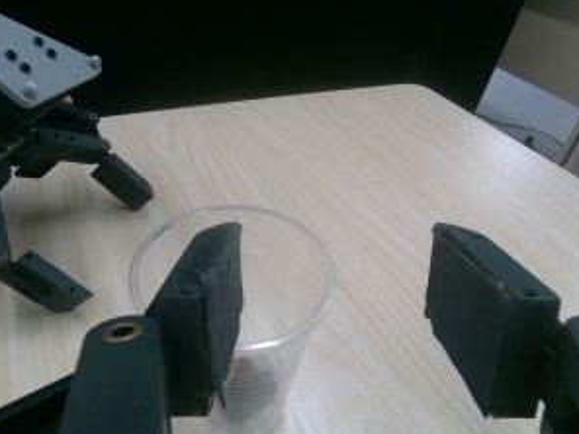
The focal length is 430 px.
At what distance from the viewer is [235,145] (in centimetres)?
38.8

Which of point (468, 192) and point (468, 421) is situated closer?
point (468, 421)

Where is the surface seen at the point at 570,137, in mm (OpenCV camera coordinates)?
(968, -273, 1446)

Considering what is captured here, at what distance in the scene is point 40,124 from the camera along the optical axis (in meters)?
0.261

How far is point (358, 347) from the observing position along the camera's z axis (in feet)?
0.777

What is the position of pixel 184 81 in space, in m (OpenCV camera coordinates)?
(-0.199, -0.258, 0.815)

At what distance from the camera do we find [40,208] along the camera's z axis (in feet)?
1.005

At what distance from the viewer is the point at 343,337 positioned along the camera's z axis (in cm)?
24.1

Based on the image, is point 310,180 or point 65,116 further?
point 310,180

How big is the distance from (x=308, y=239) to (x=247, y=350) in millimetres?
57

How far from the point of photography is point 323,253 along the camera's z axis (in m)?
0.157

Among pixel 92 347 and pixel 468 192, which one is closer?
pixel 92 347

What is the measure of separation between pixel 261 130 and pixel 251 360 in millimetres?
314

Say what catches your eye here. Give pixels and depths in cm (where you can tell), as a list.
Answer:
- pale wooden worktop (392, 167): 38.7 cm
- clear plastic cup (276, 366)

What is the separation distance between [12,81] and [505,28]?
132.9 cm

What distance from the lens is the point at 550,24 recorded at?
1406mm

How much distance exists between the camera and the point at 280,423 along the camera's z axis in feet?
0.657

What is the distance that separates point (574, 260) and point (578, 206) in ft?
0.271
